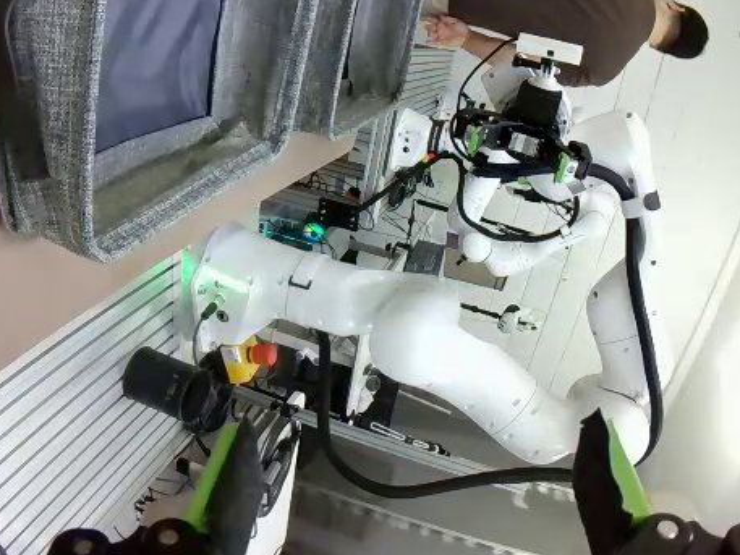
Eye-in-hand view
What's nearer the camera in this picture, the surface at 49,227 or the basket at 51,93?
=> the basket at 51,93
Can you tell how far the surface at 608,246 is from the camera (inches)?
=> 141.3 in
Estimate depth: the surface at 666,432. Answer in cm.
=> 372.4 cm
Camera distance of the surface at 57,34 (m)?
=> 0.236 m
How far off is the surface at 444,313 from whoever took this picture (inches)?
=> 31.9 in
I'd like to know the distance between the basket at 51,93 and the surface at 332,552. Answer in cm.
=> 332.9 cm
